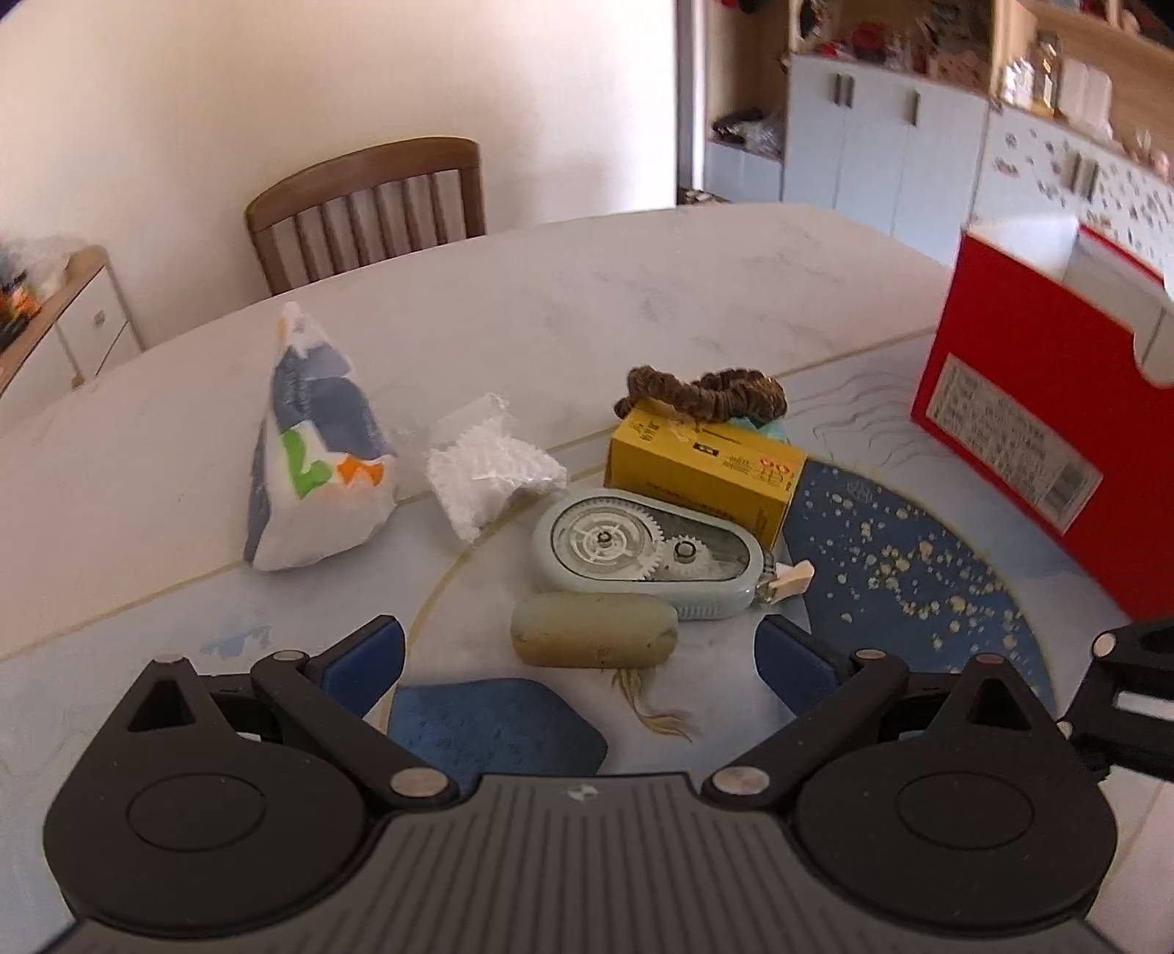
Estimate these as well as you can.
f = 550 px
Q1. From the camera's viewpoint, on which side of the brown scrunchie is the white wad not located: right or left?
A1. Right

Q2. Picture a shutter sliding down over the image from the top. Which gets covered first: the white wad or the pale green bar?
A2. The white wad

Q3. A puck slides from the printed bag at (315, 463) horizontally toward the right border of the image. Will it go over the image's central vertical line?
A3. Yes

